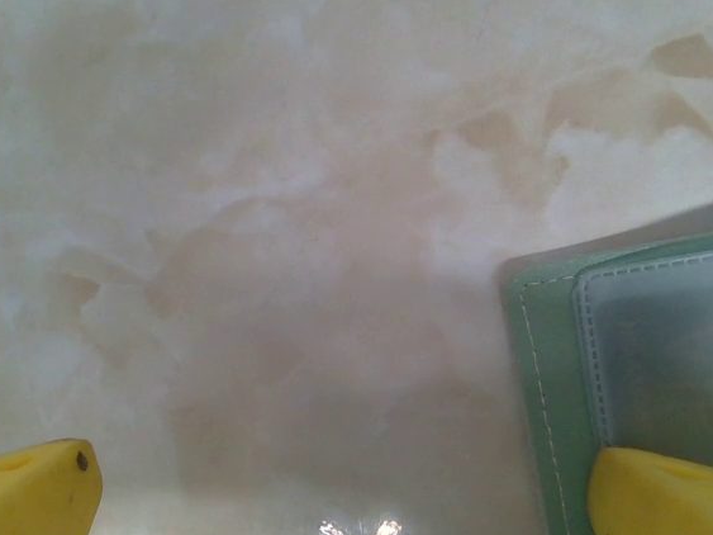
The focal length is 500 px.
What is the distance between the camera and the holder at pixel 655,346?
About 3.6 inches.
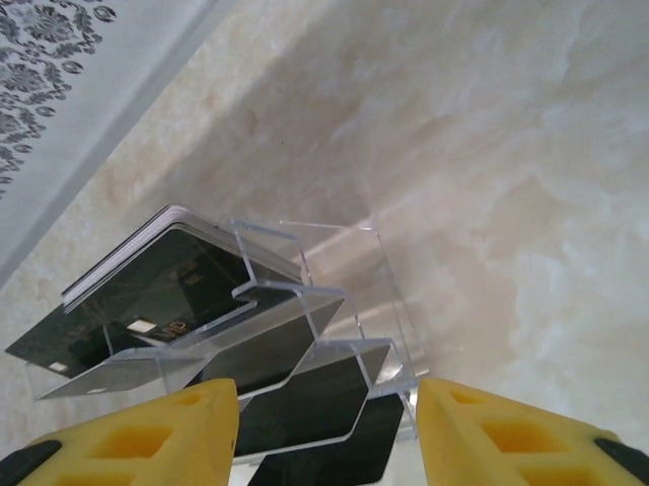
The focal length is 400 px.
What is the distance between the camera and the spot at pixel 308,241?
About 9.3 inches.
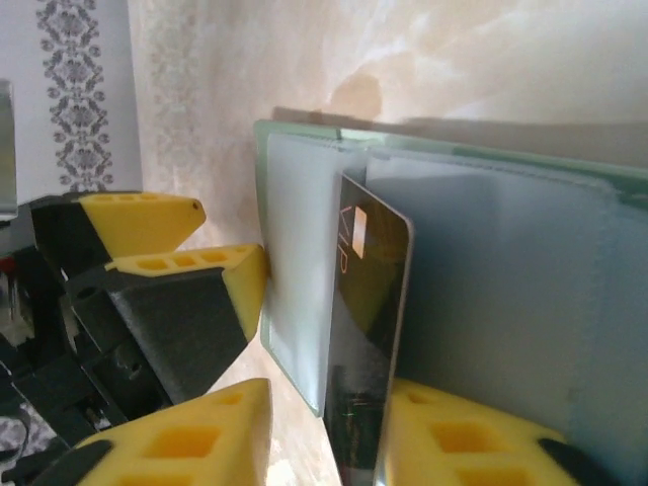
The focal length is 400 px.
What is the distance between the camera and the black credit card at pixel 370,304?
About 3.8 inches.
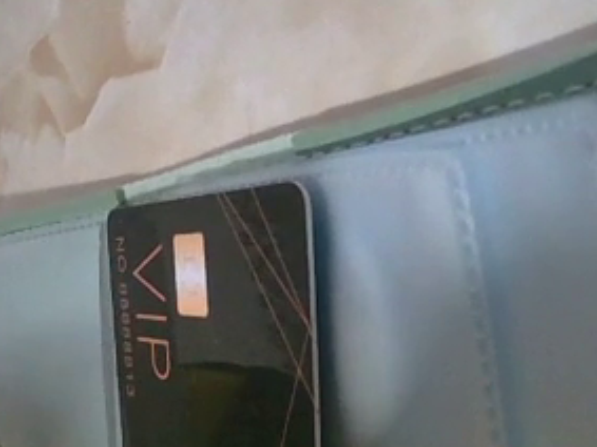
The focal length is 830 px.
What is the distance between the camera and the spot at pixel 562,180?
About 2.8 inches.
